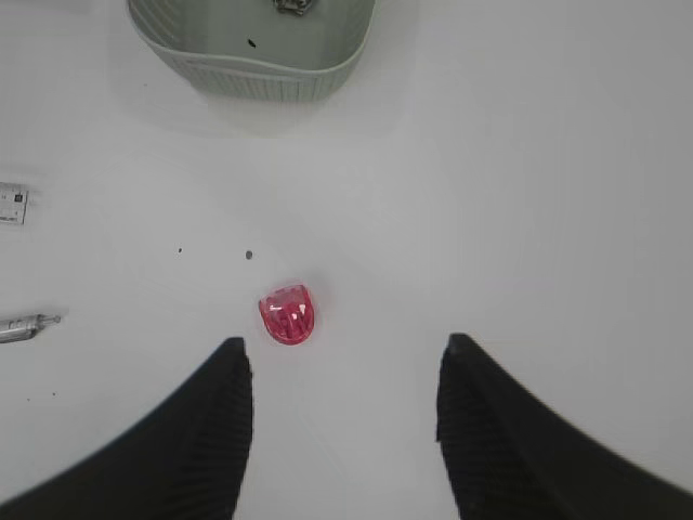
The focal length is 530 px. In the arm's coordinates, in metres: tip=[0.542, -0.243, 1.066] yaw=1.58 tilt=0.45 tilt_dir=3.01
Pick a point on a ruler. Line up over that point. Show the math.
Ruler: at (13, 195)
Going straight down, the gripper lands at: (310, 281)
Offset right in the picture ≈ -0.212 m
Offset up in the picture ≈ 0.062 m
Picture right, in the arm's axes = (cos(yaw), sin(yaw)) = (cos(1.58), sin(1.58)) = (-0.009, 1.000)
Picture up, in the arm's axes = (-sin(yaw), cos(yaw)) = (-1.000, -0.009)
Move = offset right * picture right + offset up * picture up = -0.212 * (-0.009, 1.000) + 0.062 * (-1.000, -0.009) = (-0.060, -0.213) m
New position = tip + move = (0.542, -0.243) + (-0.060, -0.213) = (0.482, -0.456) m
Distance to move = sqrt((-0.060)^2 + (-0.213)^2) = 0.221 m
Lined up to begin with (within 0.02 m)? 0.221 >= 0.02, so no
